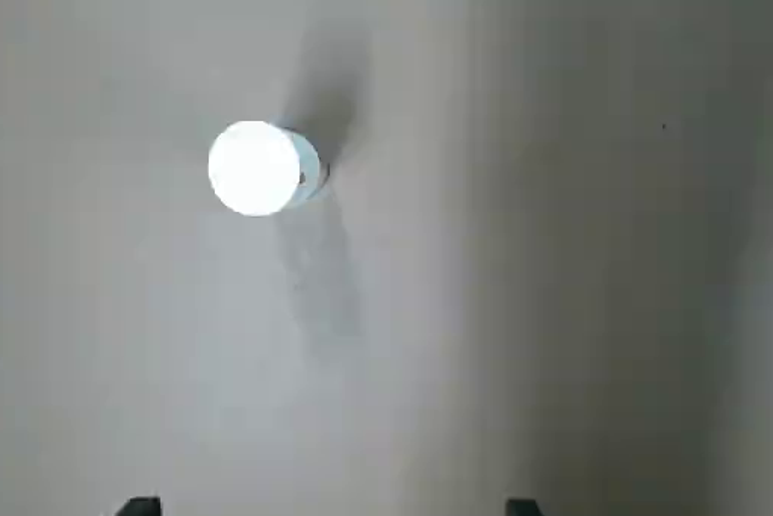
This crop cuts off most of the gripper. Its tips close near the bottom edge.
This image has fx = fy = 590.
Prompt: Am I to the right of the oil pot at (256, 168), meaning I should slide left?
Response: Yes.

Prompt: How far forward must the end effector still travel before its fingertips come level with the oil pot?
Response: Approx. 23.7 centimetres.

